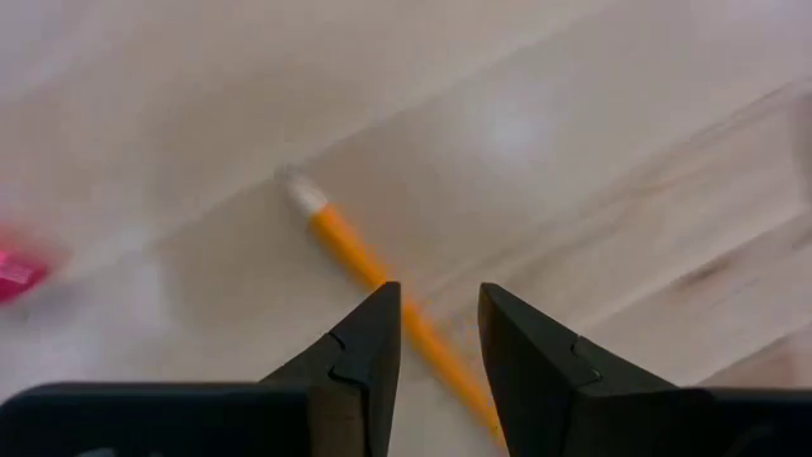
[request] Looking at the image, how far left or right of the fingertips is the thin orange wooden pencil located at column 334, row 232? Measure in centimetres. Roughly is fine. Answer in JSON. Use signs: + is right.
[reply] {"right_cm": -3}
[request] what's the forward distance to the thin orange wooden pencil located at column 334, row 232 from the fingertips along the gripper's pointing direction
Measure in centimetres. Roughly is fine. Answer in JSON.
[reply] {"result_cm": 1}
